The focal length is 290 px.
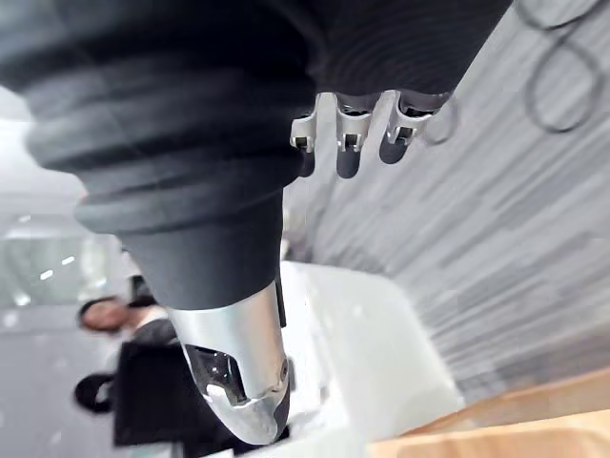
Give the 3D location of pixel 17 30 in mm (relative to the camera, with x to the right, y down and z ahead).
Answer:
(-37, -28, 36)

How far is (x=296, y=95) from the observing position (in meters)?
0.055

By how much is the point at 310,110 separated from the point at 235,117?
0.89 inches

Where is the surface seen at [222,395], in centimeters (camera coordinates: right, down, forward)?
(-2.0, 4.1, 7.6)

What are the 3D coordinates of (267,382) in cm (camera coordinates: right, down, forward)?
(-0.8, 3.9, 7.8)

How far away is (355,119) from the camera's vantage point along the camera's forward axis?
13.7 cm

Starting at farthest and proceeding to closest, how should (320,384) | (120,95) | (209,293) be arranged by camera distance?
(320,384), (209,293), (120,95)

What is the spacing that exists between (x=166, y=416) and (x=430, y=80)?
4.386 ft

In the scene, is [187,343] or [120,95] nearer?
[120,95]

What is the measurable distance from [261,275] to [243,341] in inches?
0.73

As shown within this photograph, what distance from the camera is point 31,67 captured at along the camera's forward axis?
40mm

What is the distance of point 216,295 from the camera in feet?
0.212

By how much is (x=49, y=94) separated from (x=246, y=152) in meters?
0.031

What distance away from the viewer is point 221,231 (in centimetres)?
5.7

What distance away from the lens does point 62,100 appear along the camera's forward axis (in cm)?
4.4

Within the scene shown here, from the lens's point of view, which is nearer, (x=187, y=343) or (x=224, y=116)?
(x=224, y=116)

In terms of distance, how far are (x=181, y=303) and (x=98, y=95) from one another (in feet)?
0.141

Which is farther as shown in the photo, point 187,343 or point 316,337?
point 316,337

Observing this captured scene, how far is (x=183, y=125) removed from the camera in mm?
46

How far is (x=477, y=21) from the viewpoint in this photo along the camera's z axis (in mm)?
62

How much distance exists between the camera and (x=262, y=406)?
3.09 inches

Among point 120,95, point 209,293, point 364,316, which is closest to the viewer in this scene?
point 120,95

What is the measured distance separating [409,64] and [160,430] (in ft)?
4.323
